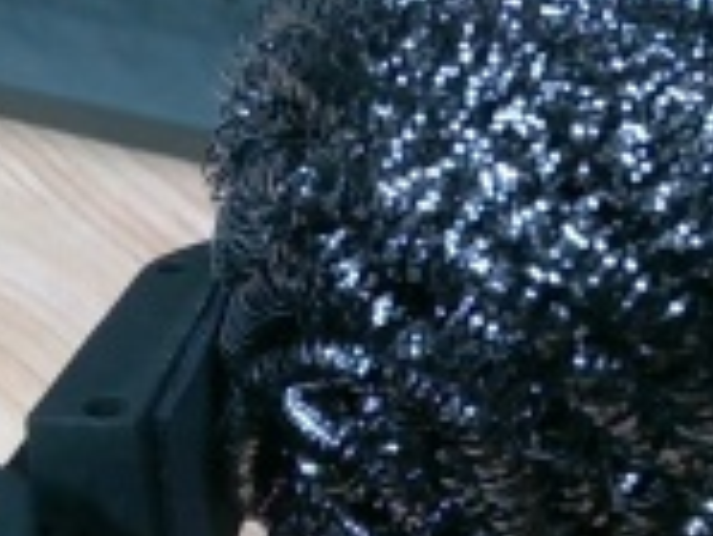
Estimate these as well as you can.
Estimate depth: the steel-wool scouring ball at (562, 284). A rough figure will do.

7 cm

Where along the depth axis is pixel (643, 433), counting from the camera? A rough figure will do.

7 cm

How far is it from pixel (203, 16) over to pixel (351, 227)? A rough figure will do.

19 cm

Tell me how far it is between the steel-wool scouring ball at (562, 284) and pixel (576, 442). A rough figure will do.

1 cm

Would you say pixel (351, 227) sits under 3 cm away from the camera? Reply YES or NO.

NO

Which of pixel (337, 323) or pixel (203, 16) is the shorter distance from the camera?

Pixel (337, 323)

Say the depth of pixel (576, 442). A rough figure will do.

7 cm

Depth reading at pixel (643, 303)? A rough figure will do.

7 cm

